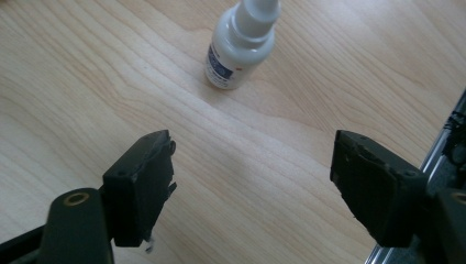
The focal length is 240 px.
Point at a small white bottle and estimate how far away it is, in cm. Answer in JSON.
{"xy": [243, 37], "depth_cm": 10.6}
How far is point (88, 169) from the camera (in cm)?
14.0
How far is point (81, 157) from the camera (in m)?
0.140
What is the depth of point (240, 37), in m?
0.106
